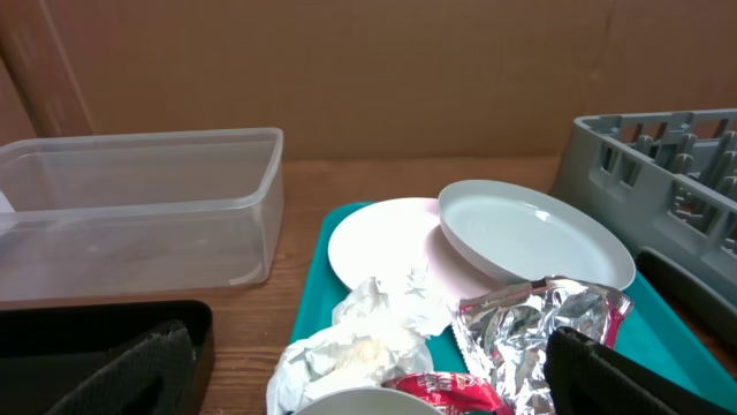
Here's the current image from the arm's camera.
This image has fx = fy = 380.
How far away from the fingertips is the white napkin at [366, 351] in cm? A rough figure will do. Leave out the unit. 15
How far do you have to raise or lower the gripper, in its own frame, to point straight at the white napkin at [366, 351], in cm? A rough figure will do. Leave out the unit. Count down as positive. 11
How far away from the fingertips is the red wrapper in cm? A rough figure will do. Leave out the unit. 17
